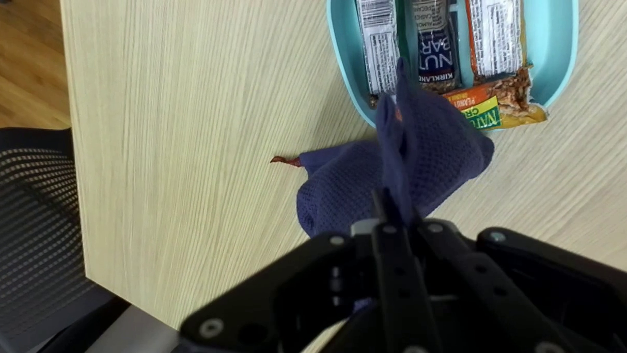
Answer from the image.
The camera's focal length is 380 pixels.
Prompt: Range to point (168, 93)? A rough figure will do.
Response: 48 centimetres

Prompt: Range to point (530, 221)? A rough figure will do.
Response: 39 centimetres

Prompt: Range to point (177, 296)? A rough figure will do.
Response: 73 centimetres

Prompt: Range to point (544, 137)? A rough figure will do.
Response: 34 centimetres

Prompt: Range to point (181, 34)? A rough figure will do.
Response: 43 centimetres

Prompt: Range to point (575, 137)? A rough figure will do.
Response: 33 centimetres

